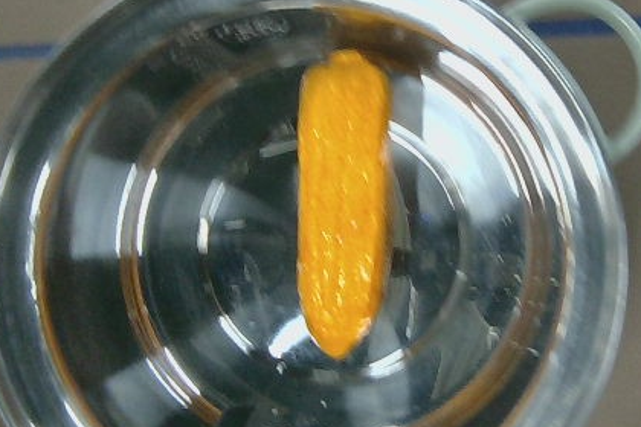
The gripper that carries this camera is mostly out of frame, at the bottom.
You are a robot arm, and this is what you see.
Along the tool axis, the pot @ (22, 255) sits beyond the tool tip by 14.6 cm.
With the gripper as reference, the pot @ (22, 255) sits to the left.
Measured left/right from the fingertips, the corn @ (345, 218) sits 4.8 cm left.
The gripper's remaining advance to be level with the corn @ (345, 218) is 18.0 cm.
